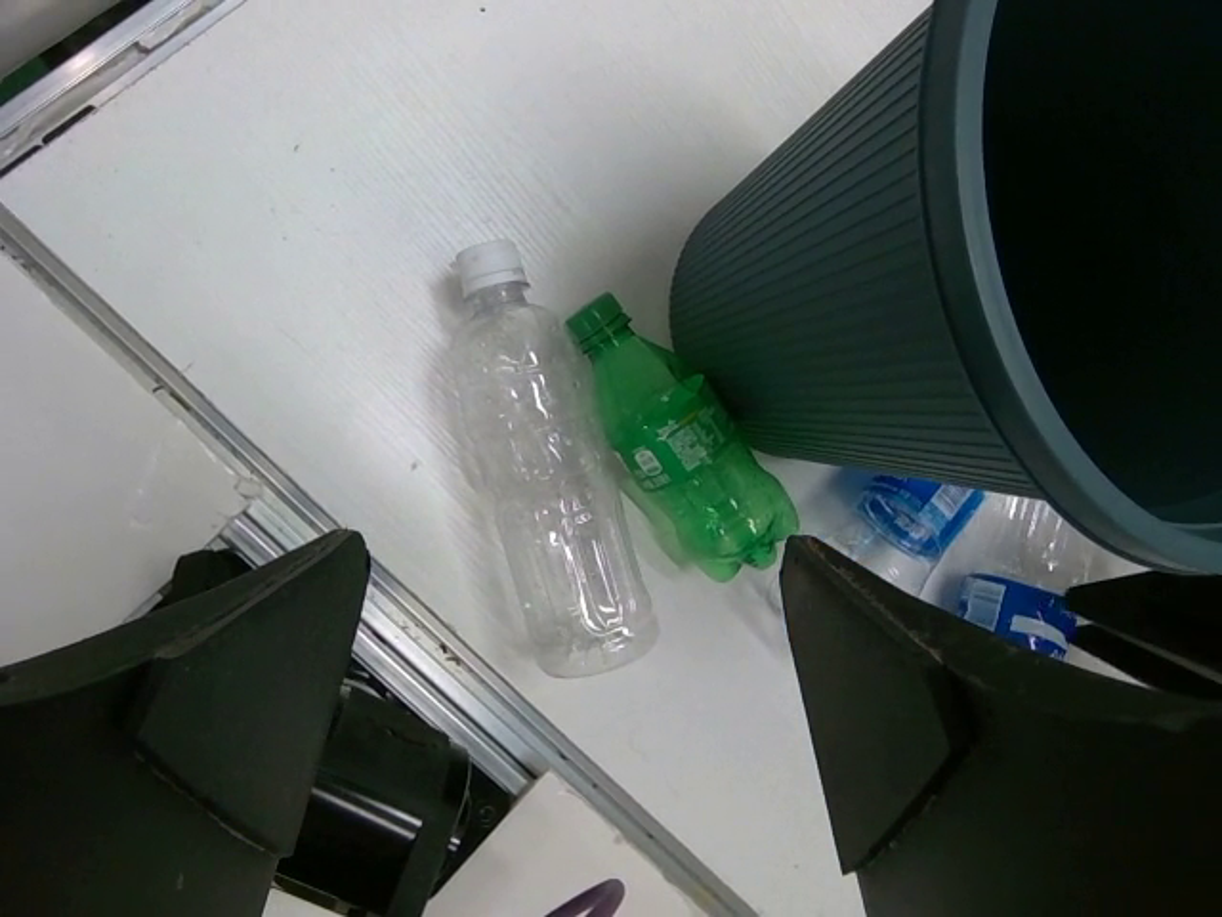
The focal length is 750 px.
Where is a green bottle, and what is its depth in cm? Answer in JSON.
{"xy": [718, 514], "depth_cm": 37.9}
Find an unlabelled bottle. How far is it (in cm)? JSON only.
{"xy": [531, 438], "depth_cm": 34.9}
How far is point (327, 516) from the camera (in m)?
0.37
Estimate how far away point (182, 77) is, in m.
0.35
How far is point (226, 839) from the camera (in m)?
0.10
